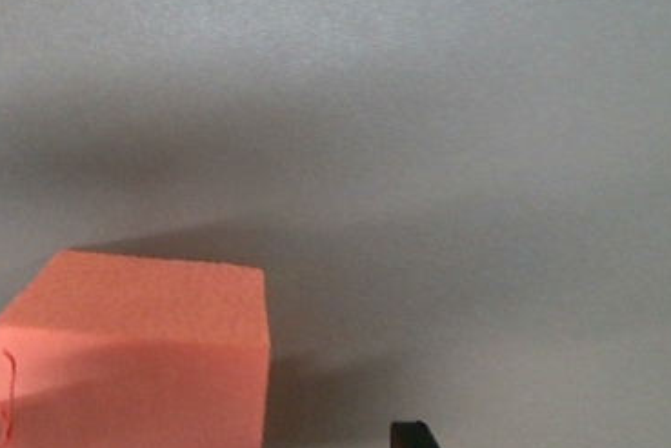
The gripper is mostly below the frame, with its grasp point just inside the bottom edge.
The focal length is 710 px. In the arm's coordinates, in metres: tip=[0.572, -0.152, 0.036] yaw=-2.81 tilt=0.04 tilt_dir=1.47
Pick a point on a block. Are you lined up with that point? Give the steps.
Block: pixel (128, 361)
Spot straight below the gripper: (185, 439)
Gap right in the image ≈ -0.008 m
Gap up in the image ≈ 0.028 m
Image right, in the arm's axes = (cos(yaw), sin(yaw)) = (cos(-2.81), sin(-2.81)) = (-0.946, -0.326)
Image up, in the arm's axes = (-sin(yaw), cos(yaw)) = (0.326, -0.946)
Move = gap right · image right + gap up · image up = -0.008 · (-0.946, -0.326) + 0.028 · (0.326, -0.946) = (0.017, -0.024) m
Goal = tip + move = (0.572, -0.152) + (0.017, -0.024) = (0.589, -0.176) m
Distance to move = √(0.017² + (-0.024)²) = 0.029 m
Lined up (within 0.02 m)? 0.029 ≥ 0.02, so no
